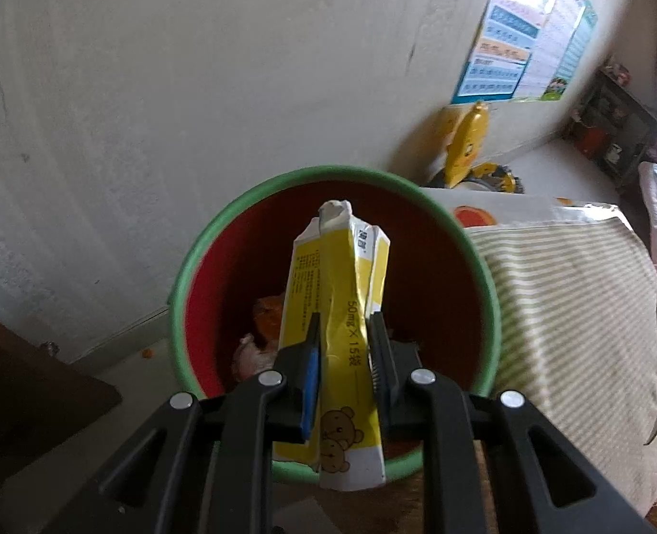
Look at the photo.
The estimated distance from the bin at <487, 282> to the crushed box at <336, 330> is 15.4 cm.
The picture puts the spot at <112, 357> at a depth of 52.7 cm.
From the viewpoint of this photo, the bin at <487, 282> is 20.3 cm away.
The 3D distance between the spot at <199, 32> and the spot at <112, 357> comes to 66.3 cm.
